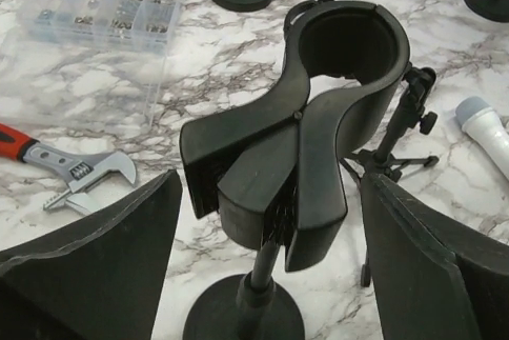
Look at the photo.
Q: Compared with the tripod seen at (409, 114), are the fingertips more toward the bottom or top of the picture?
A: Bottom
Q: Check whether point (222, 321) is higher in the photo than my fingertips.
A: No
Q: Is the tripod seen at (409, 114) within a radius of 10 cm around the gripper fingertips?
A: No
